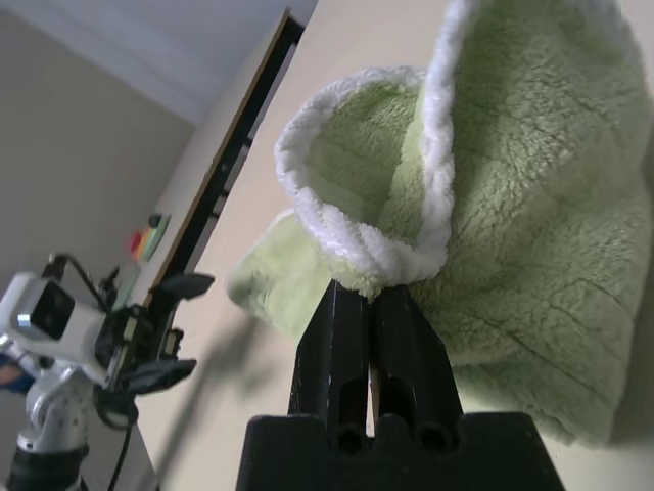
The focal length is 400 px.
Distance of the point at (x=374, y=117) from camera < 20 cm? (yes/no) Yes
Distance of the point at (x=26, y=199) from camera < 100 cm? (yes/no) No
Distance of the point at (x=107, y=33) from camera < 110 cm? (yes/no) No
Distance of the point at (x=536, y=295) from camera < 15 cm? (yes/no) Yes
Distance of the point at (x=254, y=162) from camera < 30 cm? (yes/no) No
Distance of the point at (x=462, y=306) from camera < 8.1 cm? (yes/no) No
